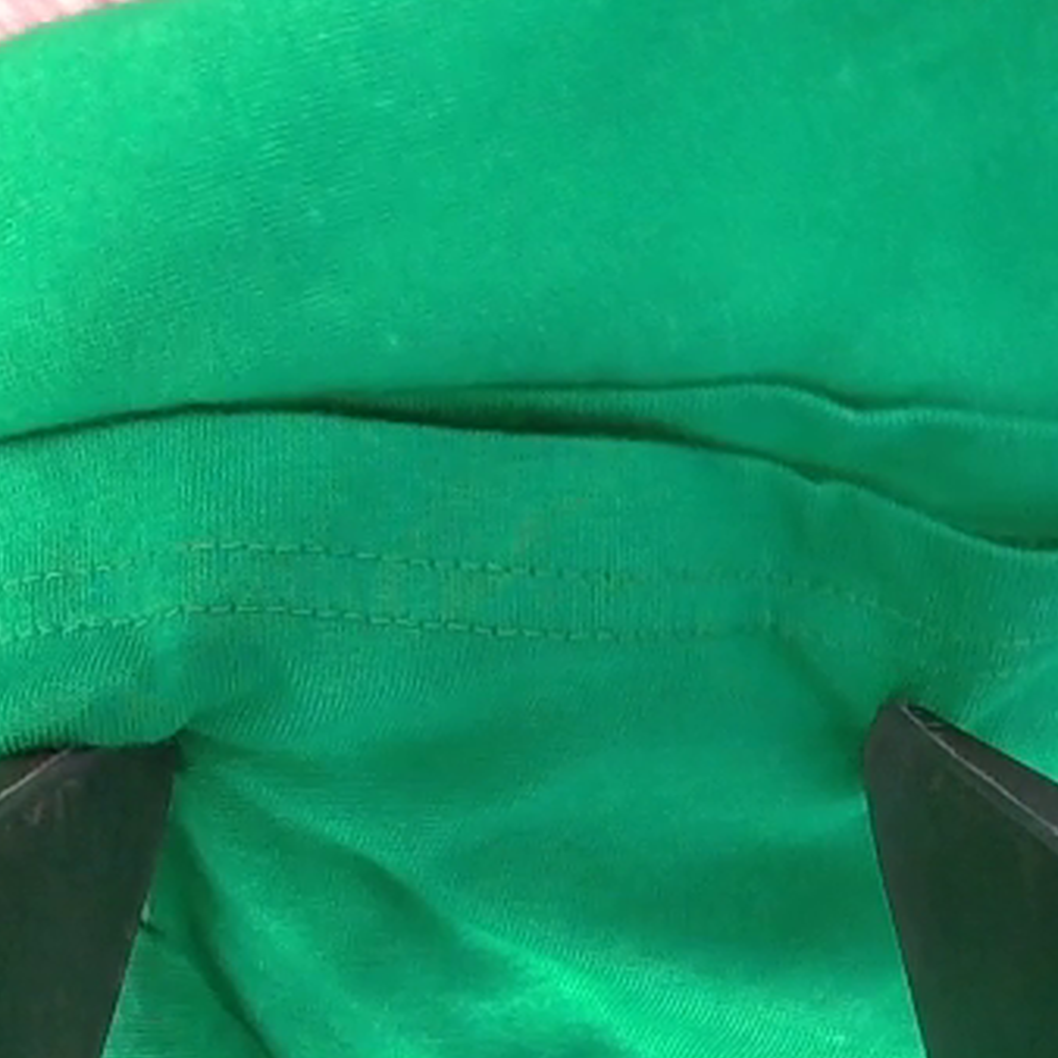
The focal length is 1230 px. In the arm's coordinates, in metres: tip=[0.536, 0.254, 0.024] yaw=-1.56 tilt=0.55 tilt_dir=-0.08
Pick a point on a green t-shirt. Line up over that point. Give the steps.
Green t-shirt: pixel (674, 298)
Where the gripper would land: (507, 719)
Error right in the picture ≈ 0.018 m
Error up in the picture ≈ 0.050 m
Picture right, in the arm's axes = (cos(yaw), sin(yaw)) = (cos(-1.56), sin(-1.56)) = (0.011, -1.000)
Picture up, in the arm's axes = (-sin(yaw), cos(yaw)) = (1.000, 0.011)
Move = error right × picture right + error up × picture up = 0.018 × (0.011, -1.000) + 0.050 × (1.000, 0.011) = (0.050, -0.017) m
New position = tip + move = (0.536, 0.254) + (0.050, -0.017) = (0.586, 0.237) m
Length of the move = √(0.050² + (-0.017)²) = 0.053 m
Lined up before moving (within 0.02 m)? 0.053 ≥ 0.02, so no
